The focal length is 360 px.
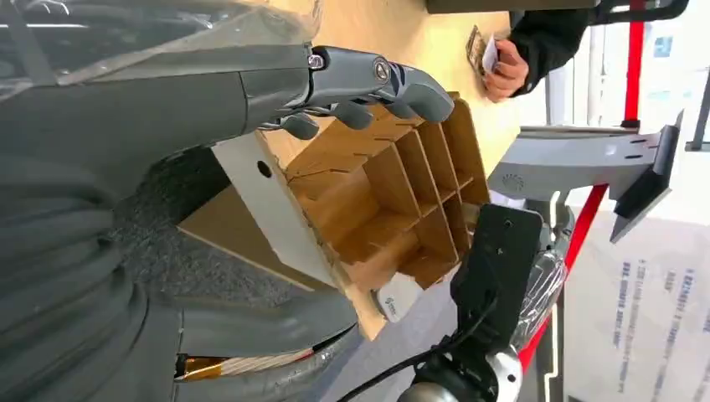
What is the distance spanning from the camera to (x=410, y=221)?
368 millimetres

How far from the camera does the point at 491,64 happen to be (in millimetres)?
613

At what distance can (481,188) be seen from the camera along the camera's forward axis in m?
0.386

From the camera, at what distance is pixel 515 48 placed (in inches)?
23.75

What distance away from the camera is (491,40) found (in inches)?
24.18

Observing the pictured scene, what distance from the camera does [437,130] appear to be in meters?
0.335

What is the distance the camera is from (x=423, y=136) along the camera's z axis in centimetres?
34.7

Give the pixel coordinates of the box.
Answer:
[393, 193]
